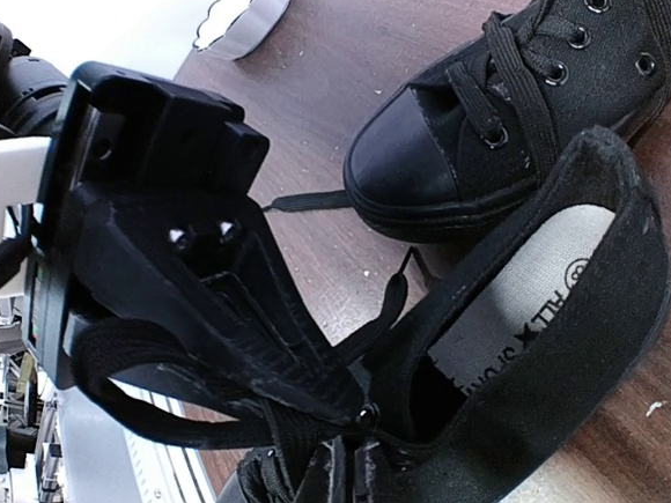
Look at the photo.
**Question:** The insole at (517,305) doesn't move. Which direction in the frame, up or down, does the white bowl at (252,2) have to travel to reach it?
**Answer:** down

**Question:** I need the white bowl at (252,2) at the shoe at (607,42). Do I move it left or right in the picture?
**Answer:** right

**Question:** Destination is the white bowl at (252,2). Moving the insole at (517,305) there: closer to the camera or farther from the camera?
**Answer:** farther

